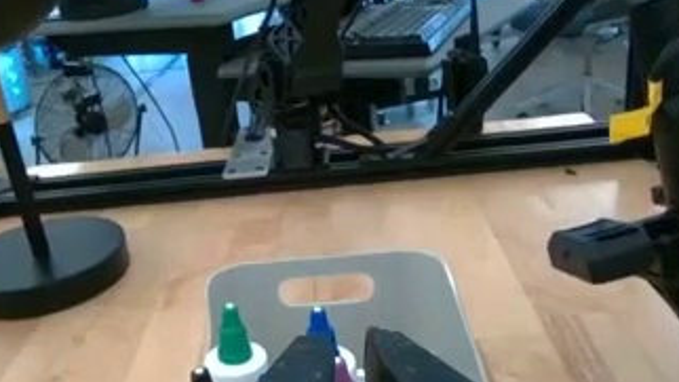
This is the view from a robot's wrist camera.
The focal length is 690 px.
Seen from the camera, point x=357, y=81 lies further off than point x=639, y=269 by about 66.6cm.
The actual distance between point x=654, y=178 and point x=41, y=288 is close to 59.4cm.
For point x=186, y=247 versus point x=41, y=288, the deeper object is point x=186, y=247.
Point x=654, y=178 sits 71.4cm from the camera.
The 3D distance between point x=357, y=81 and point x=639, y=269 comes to 70.8cm.
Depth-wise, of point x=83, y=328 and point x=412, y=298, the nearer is point x=412, y=298.
